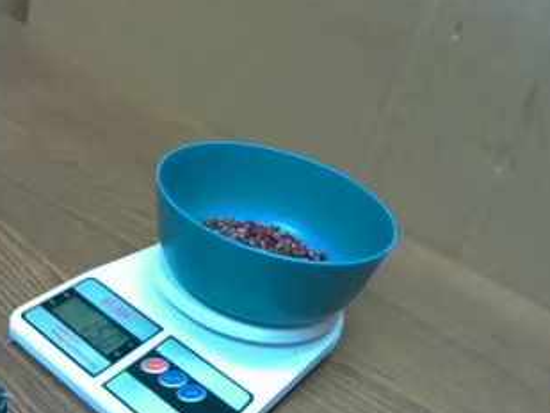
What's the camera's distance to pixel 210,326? Pixel 210,326 appears at a camera distance of 36.4 cm.
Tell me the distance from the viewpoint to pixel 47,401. The image puts pixel 47,401 at a depth of 32.0 cm.
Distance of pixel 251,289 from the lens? Measured from the camera, pixel 251,289 is 33.7 cm away.
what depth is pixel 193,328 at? Looking through the camera, pixel 193,328 is about 37.2 cm away.
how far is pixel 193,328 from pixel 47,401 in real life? The real-world distance between pixel 47,401 and pixel 193,328 is approximately 9.4 cm.
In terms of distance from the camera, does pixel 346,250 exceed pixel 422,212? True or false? false
